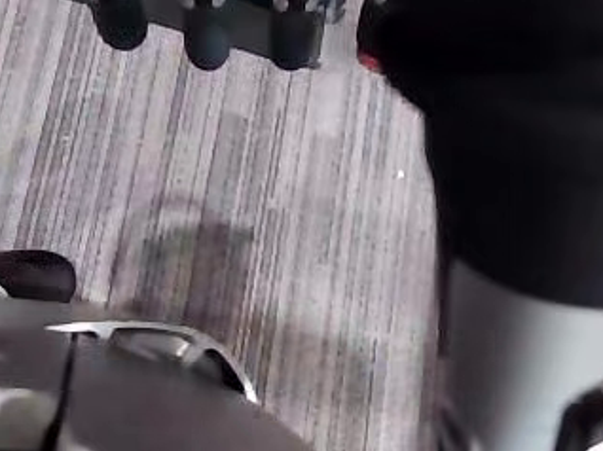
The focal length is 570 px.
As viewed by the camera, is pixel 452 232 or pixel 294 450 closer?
pixel 452 232

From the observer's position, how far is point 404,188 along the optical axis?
0.63 m

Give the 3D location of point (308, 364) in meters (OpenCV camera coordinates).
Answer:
(0.006, 0.137, 0.577)

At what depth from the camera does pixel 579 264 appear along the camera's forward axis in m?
0.07

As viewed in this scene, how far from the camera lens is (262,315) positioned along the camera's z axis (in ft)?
1.86

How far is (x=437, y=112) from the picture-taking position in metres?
0.07

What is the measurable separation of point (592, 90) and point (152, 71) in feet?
1.79

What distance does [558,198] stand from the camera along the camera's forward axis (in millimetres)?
67

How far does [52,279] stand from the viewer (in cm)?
49.3

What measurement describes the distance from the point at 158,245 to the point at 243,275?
0.09 metres

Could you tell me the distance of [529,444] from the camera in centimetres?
9.0

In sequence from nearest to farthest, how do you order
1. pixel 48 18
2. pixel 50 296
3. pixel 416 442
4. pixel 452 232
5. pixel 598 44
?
pixel 598 44, pixel 452 232, pixel 50 296, pixel 48 18, pixel 416 442

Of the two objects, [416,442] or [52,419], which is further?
[416,442]

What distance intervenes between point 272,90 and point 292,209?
0.416ft

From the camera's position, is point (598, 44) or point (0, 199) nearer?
point (598, 44)

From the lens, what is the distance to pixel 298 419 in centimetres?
57.1

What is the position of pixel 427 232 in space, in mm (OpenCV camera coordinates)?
(135, 6, 629)

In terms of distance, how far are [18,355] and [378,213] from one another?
1.586 ft

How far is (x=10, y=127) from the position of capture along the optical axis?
511 mm

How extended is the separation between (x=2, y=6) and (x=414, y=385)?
0.55 m

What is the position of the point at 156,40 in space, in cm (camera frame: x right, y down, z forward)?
(-14.6, -18.6, 56.0)

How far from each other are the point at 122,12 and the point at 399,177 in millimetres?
494

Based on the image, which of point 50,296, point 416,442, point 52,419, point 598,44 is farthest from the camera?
point 416,442
